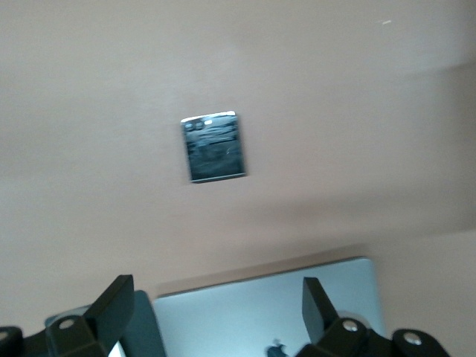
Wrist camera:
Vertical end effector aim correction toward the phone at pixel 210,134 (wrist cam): up
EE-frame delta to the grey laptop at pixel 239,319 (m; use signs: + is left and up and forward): (-0.012, -0.158, +0.213)
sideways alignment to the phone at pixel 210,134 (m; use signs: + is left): +0.025
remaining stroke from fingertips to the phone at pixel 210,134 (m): 0.228
